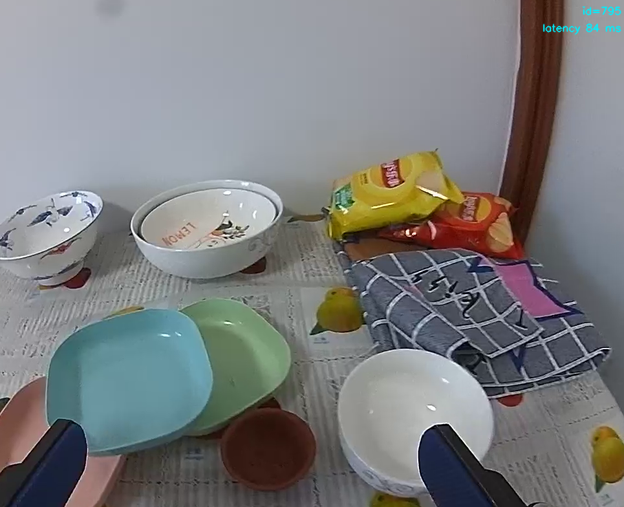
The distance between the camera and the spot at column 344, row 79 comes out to 56 cm.
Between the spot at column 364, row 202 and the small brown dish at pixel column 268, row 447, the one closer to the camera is the small brown dish at pixel column 268, row 447.
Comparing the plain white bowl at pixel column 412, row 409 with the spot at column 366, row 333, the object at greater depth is the spot at column 366, row 333.
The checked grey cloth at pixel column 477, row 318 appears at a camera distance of 40 cm.
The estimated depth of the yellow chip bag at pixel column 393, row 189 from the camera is 52 cm.
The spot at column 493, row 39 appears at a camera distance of 55 cm.
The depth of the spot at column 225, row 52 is 50 cm.
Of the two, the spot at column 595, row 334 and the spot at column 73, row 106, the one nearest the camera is the spot at column 595, row 334.
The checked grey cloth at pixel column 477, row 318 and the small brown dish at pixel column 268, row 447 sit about 26 cm from each other.
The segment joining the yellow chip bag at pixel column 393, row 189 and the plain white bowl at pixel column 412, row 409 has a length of 30 cm.
